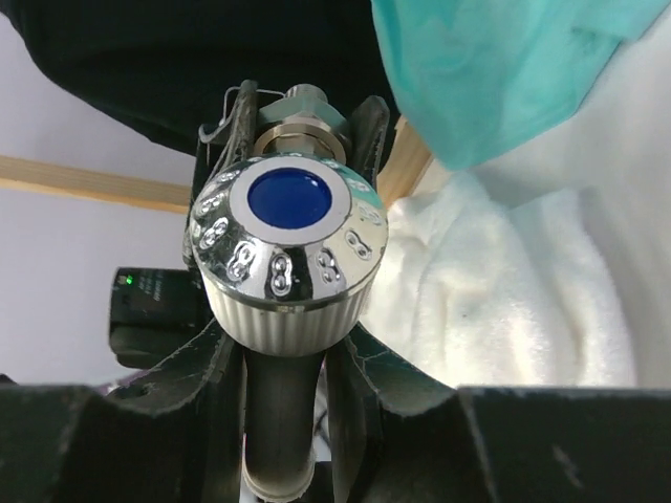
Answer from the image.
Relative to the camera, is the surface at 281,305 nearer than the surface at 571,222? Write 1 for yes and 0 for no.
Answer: 1
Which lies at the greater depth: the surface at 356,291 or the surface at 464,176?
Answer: surface at 464,176
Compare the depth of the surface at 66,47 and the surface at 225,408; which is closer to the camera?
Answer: surface at 225,408
